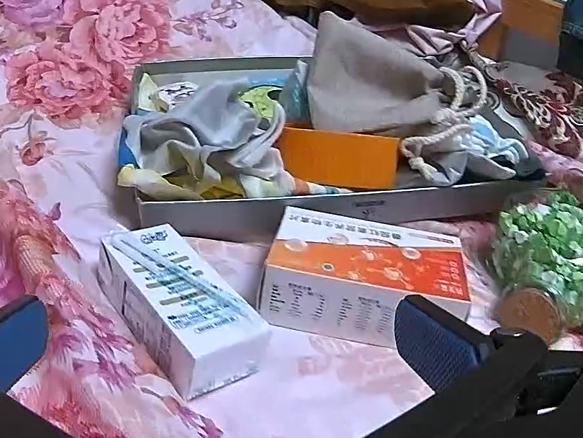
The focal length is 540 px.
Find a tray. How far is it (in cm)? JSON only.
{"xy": [331, 204], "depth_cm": 38.2}
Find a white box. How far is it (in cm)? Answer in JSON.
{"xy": [180, 308], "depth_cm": 28.6}
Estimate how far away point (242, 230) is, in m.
0.384
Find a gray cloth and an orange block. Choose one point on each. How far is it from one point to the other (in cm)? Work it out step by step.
Gray cloth: at (209, 139), depth ≈ 40.7 cm
Orange block: at (338, 158), depth ≈ 38.8 cm
Offset in the image plane ≈ 9.6 cm
Depth offset = 40.7 − 38.8 = 1.9 cm
Distance = √(offset in the image plane² + depth offset²) = √(9.6² + 1.9²) = 9.8 cm
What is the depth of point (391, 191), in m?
0.386
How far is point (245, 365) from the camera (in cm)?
28.1
